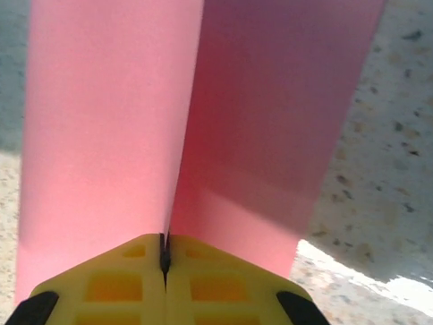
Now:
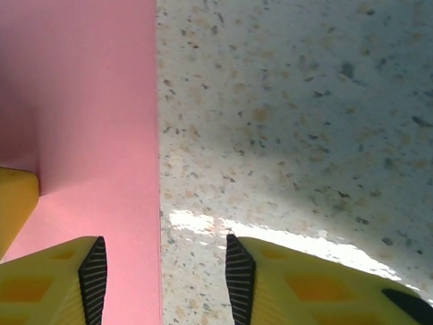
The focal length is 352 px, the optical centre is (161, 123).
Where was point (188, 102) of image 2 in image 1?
[369, 216]
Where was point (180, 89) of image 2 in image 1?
[362, 196]
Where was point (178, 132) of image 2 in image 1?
[338, 243]
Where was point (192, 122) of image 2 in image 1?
[368, 241]
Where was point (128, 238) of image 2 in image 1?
hidden
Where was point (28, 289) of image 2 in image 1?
on the gripper
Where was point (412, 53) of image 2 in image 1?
out of view
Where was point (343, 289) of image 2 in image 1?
on the gripper
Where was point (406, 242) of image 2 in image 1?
out of view
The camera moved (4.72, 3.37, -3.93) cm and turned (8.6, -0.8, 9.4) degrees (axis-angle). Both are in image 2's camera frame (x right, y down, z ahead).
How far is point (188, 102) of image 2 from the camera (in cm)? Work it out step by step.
In image 1: (369, 216)
Lens distortion: small
Corrected for the turn = (369, 216) rotated by (-8.6, 0.8, -9.4) degrees = (403, 238)
Shift in x = 403 - 188 = 215 px
Pixels from centre = 403 - 161 = 242 px
Depth = (focal length * move right - pixels from centre * move ahead) / shift = (352 * 4.72 - 242 * (-3.93)) / 215 = (1661.44 - (-951.06)) / 215 = 2612.5 / 215 = 12.2 cm
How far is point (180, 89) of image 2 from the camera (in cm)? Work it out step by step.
In image 1: (362, 196)
Lens distortion: small
Corrected for the turn = (362, 196) rotated by (-8.6, 0.8, -9.4) degrees = (390, 217)
Shift in x = 390 - 180 = 210 px
Pixels from centre = 390 - 161 = 229 px
Depth = (focal length * move right - pixels from centre * move ahead) / shift = (352 * 4.72 - 229 * (-3.93)) / 210 = (1661.44 - (-899.97)) / 210 = 2561.41 / 210 = 12.2 cm
